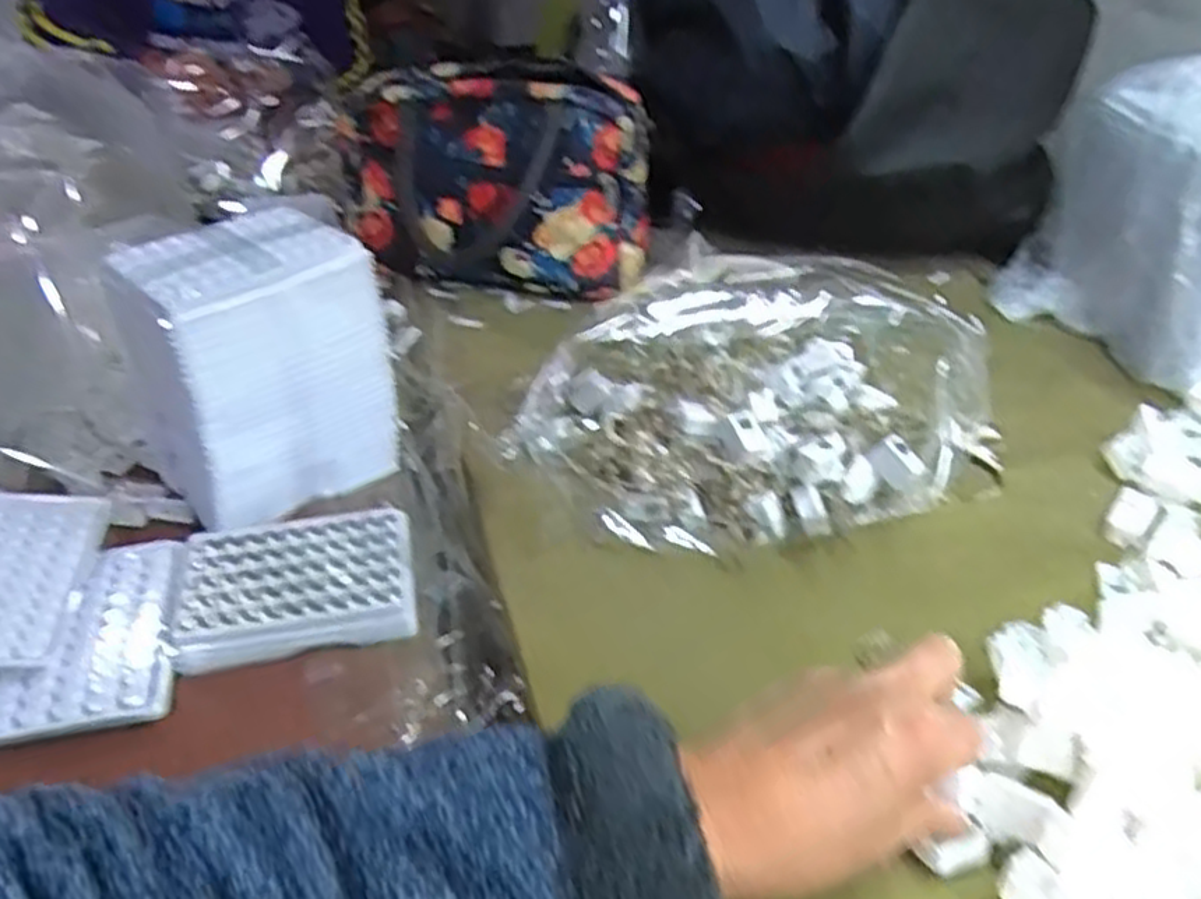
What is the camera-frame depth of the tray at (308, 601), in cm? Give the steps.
Opposite edges: (173, 607), (414, 573)
Actual size parallel to the image plane ≈ 13.8 cm
Size in the image = √((414 - 173)² + (607 - 573)²) = 243 px
Focal length ≈ 950 px
Depth = focal length · actual size / size in the image = 950 · 13.8 / 243 = 54.0 cm
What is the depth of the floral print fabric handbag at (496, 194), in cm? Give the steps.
Opposite edges: (344, 171), (648, 171)
Actual size parallel to the image plane ≈ 24.2 cm
Size in the image = 648 - 344 = 304 px
Depth = focal length · actual size / size in the image = 950 · 24.2 / 304 = 75.6 cm
